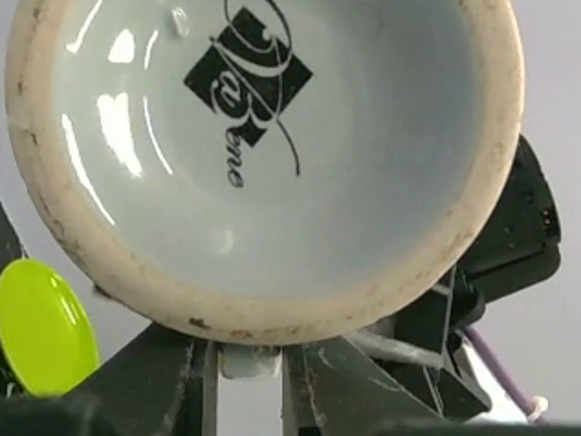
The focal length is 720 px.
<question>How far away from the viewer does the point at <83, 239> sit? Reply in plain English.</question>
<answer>I'd estimate 92 mm.</answer>
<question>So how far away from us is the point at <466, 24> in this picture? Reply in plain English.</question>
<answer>About 91 mm.</answer>
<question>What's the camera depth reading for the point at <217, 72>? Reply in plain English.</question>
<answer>The depth is 96 mm.</answer>
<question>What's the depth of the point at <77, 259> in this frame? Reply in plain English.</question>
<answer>Around 94 mm.</answer>
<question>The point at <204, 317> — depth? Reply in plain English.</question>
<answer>It's roughly 95 mm from the lens.</answer>
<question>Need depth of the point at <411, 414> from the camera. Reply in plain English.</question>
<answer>It's about 81 mm away.</answer>
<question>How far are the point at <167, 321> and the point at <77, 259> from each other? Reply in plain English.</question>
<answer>I get 15 mm.</answer>
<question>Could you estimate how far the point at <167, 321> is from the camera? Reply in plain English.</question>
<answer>Looks like 96 mm.</answer>
